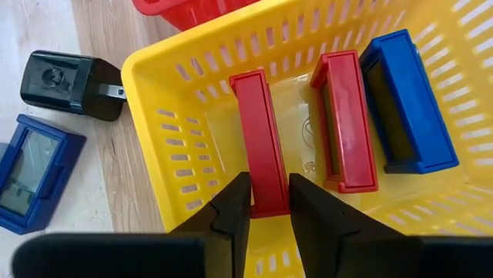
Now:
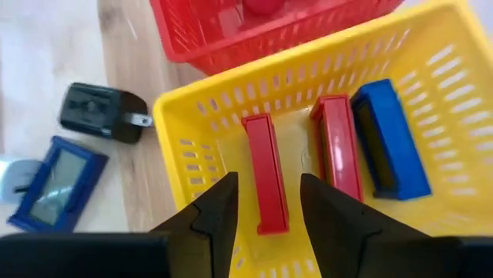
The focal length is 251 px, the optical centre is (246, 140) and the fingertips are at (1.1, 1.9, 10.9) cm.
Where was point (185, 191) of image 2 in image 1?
[164, 168]
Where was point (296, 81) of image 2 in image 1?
[293, 37]
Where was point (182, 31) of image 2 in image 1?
out of view
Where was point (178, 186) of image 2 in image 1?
[154, 162]
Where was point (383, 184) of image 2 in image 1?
[396, 157]
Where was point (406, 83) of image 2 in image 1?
[423, 39]
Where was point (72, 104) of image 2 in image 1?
[33, 75]
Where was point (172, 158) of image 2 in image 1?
[147, 130]
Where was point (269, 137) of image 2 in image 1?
[264, 100]
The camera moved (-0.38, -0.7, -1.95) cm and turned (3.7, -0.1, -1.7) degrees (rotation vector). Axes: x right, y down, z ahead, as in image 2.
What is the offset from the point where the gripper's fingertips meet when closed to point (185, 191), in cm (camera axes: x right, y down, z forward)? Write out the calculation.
Match in image 1: (164, 168)
Lens distortion: small
With the camera's turn undone = (164, 168) rotated by (-3.7, 0.1, 1.7) degrees = (163, 182)
Parallax in x = 163 − 185 = -22 px
Pixels from centre = 163 − 246 = -83 px
Depth = (focal length × move right − pixels from centre × move ahead) / parallax = (251 × (-0.38) − (-83) × (-1.95)) / (-22) = (-95.38 − 161.85) / (-22) = -257.23 / (-22) = 11.7 cm
Right of the camera = (x − centre x) × depth / focal length = (185 − 246) × 11.7 / 251 = -2.8 cm
Down from the camera = (y − centre y) × depth / focal length = (191 − 140) × 11.7 / 251 = 2.4 cm
Offset = (right, down, depth) − fingertips = (-2.8, 2.4, 11.7) − (1.1, 1.9, 10.9) = (-3.9, 0.5, 0.8) cm
Between the fingers? maybe
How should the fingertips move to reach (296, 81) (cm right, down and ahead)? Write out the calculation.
Match in image 1: (293, 37)
Lens distortion: small
With the camera's turn undone = (293, 37) rotated by (-3.7, 0.1, 1.7) degrees = (295, 57)
Parallax in y = 57 − 81 = -24 px
Pixels from centre = 57 − 140 = -83 px
Depth = (focal length × move down − pixels from centre × move ahead) / parallax = (251 × (-0.7) − (-83) × (-1.95)) / (-24) = (-175.7 − 161.85) / (-24) = -337.55 / (-24) = 14.1 cm
Right of the camera = (x − centre x) × depth / focal length = (296 − 246) × 14.1 / 251 = 2.8 cm
Down from the camera = (y − centre y) × depth / focal length = (81 − 140) × 14.1 / 251 = -3.3 cm
Offset = (right, down, depth) − fingertips = (2.8, -3.3, 14.1) − (1.1, 1.9, 10.9) = (1.7, -5.2, 3.2) cm
Between the fingers? no
